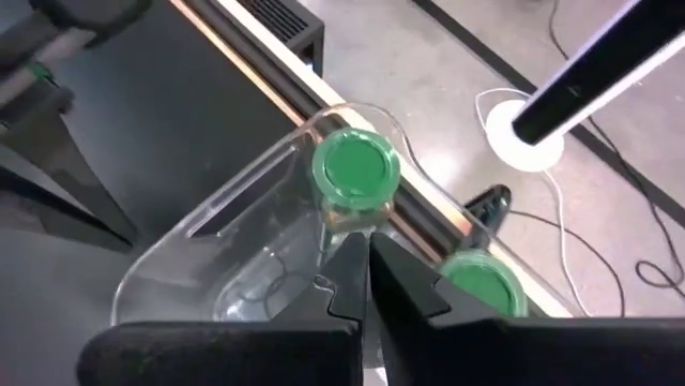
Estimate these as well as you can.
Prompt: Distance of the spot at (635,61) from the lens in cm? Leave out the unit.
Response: 83.8

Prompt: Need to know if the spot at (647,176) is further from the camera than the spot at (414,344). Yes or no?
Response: Yes

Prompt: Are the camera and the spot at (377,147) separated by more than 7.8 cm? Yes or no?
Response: Yes

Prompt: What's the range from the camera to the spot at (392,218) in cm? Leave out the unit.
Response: 28.2

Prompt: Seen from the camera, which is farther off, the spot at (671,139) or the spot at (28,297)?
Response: spot at (671,139)

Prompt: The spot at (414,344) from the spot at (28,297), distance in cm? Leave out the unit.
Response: 30.3

